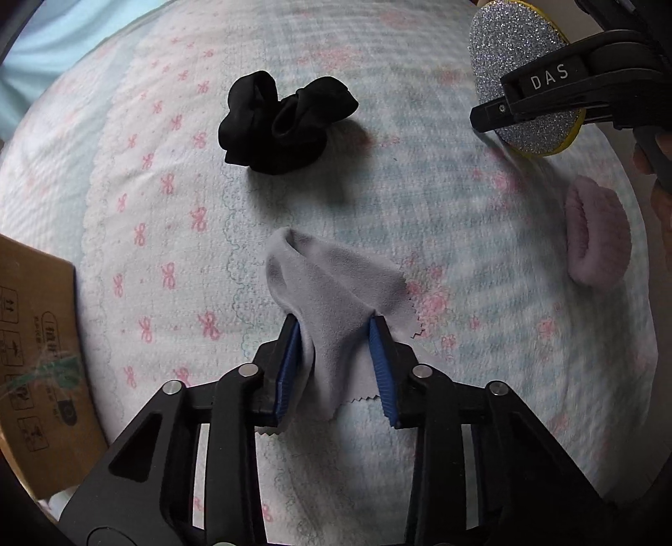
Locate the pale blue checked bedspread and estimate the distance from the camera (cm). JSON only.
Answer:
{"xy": [441, 177], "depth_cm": 14.0}

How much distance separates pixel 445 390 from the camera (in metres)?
0.065

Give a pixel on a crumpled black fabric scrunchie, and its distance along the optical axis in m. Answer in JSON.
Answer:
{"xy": [282, 122], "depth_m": 0.109}

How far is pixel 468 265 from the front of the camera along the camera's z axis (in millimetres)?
128

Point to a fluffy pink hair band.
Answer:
[597, 240]

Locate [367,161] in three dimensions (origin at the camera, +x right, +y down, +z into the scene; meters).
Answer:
(0.018, -0.054, 0.142)

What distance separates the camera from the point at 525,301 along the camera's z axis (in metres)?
0.122

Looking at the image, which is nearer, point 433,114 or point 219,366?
point 219,366

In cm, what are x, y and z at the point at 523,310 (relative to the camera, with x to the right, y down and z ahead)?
(10.9, 3.2, 12.1)

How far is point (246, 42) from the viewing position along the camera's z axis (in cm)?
17.4

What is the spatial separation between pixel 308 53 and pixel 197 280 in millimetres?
196

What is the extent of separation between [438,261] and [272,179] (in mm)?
102

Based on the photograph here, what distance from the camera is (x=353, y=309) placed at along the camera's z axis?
0.116 metres

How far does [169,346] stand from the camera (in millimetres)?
118

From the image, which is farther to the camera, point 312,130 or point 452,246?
point 452,246

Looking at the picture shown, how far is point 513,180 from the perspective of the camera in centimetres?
14.1

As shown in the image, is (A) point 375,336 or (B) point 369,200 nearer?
(A) point 375,336

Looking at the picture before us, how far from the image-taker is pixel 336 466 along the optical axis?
0.104m

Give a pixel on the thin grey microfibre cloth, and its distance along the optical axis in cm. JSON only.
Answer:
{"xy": [332, 303], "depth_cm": 11.5}

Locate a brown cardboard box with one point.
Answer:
(38, 361)

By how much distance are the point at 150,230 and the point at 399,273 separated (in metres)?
0.153

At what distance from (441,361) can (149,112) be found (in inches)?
11.31
